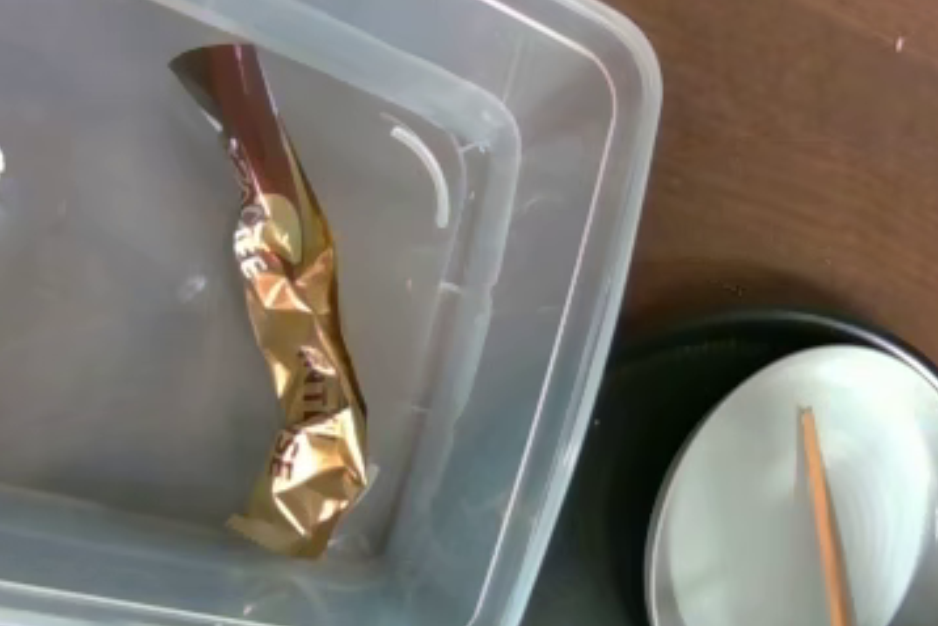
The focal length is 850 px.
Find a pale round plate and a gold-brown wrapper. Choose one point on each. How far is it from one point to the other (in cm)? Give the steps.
Pale round plate: pixel (737, 595), depth ~ 38.3 cm
Gold-brown wrapper: pixel (313, 483), depth ~ 27.7 cm
Offset across the image ~ 17.8 cm
Depth offset = 38.3 - 27.7 = 10.6 cm
Total distance = sqrt(offset across the image**2 + depth offset**2) = sqrt(17.8**2 + 10.6**2) = 20.7 cm
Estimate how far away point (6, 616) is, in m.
0.185
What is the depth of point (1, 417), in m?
0.268
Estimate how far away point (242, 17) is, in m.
0.279
